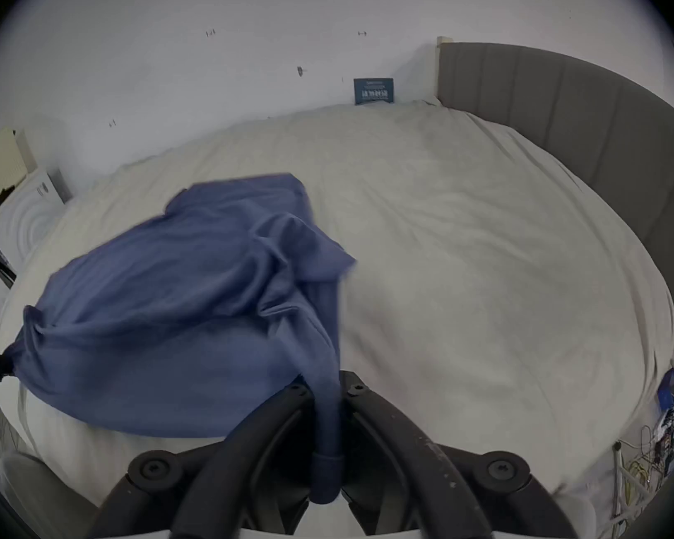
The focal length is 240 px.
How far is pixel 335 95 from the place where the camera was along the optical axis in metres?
0.848

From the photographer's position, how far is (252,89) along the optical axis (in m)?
0.769

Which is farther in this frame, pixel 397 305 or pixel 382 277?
pixel 382 277

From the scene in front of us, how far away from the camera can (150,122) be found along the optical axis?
737mm

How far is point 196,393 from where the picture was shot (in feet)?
0.475

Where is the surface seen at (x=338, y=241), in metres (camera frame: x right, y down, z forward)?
(0.001, -0.030, 0.250)

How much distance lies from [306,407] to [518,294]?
22.1 cm

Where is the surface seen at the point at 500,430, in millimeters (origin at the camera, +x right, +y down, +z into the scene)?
(120, 117, 117)

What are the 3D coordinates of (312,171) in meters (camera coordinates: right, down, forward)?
(-0.040, -0.161, 0.362)

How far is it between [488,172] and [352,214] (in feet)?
0.860

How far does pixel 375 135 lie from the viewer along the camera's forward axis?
46.0cm

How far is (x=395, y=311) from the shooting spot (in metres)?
0.192

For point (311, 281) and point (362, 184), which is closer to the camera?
point (311, 281)

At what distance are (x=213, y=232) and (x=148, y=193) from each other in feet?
1.169

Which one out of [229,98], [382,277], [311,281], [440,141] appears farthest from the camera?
[229,98]

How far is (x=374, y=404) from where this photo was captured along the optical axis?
77 mm

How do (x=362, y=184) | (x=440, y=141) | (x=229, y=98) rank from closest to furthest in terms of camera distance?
(x=362, y=184)
(x=440, y=141)
(x=229, y=98)

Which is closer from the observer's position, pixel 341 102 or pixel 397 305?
pixel 397 305

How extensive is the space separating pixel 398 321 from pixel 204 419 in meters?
0.172

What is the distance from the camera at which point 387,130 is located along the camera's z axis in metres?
0.481

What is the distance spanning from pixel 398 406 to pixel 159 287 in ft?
0.842

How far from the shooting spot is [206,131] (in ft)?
2.805

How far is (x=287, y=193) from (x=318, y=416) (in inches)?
10.82
